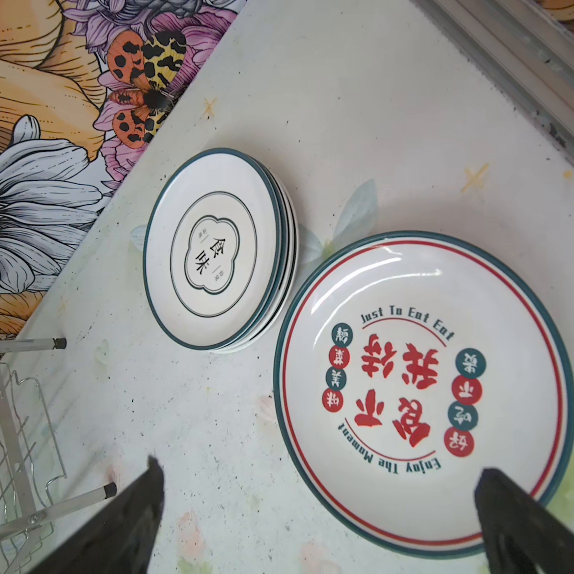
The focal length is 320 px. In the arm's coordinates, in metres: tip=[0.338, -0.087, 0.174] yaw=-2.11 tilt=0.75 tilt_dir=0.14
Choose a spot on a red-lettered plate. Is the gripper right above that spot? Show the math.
Red-lettered plate: at (417, 397)
Where the gripper would land: (426, 398)
Error right in the image ≈ -0.007 m
Error up in the image ≈ -0.001 m
Image right, in the arm's axes = (cos(yaw), sin(yaw)) = (cos(-2.11), sin(-2.11)) = (-0.513, -0.858)
Image up, in the arm's axes = (-sin(yaw), cos(yaw)) = (0.858, -0.513)
Move = error right · image right + error up · image up = -0.007 · (-0.513, -0.858) + (-0.001) · (0.858, -0.513) = (0.003, 0.007) m
Goal = tip + move = (0.338, -0.087) + (0.003, 0.007) = (0.341, -0.080) m
Length of the move = √(0.003² + 0.007²) = 0.008 m
Lined up (within 0.02 m)? 0.008 < 0.02, so yes
